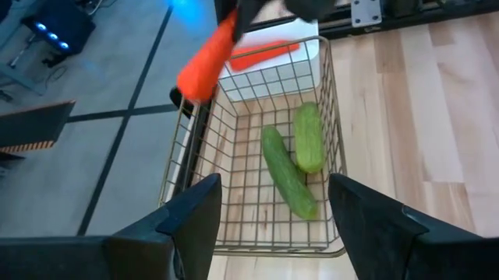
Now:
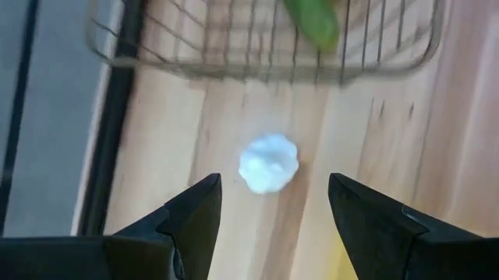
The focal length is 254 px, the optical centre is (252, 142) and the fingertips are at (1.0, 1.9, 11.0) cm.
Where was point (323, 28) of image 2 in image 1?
[305, 207]
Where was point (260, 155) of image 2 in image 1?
out of view
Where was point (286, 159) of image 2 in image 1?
out of view
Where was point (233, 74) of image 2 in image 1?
[246, 247]
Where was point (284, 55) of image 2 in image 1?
[284, 225]
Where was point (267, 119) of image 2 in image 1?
out of view
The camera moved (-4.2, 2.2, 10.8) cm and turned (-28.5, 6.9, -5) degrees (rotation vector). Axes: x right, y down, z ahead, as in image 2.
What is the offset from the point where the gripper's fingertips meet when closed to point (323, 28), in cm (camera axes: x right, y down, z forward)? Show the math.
Same point in image 1: (305, 207)
Lens distortion: small
With the camera's turn undone = (305, 207) rotated by (28.5, -6.9, 5) degrees = (273, 81)
Disparity in y = 81 - 28 = 53 px
Pixels from centre = 81 - 142 = -61 px
Depth = (focal length * move down - pixels from centre * move ahead) / disparity = (254 * 2.2 - (-61) * 10.8) / 53 = (558.8 - (-658.8)) / 53 = 1217.6 / 53 = 23.0 cm
Right of the camera: about 6.6 cm
Down from the camera: about -10.5 cm
From the fingertips = (right, down, depth) - fingertips = (6.6, -10.5, 23.0) - (1.0, 1.9, 11.0) = (5.6, -12.4, 12.0) cm
Would closing now pinch that exact spot? no
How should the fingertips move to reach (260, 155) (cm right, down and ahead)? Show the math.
Same point in image 1: out of view, so can't triangulate
Estimated depth: about 23.1 cm
Right of the camera = (x - centre x) * depth / focal length = (260 - 252) * 23.1 / 254 = 0.7 cm
Down from the camera = (y - centre y) * depth / focal length = (155 - 142) * 23.1 / 254 = 1.2 cm
From the fingertips = (right, down, depth) - fingertips = (0.7, 1.2, 23.1) - (1.0, 1.9, 11.0) = (-0.3, -0.7, 12.1) cm
Would closing now pinch that exact spot? no
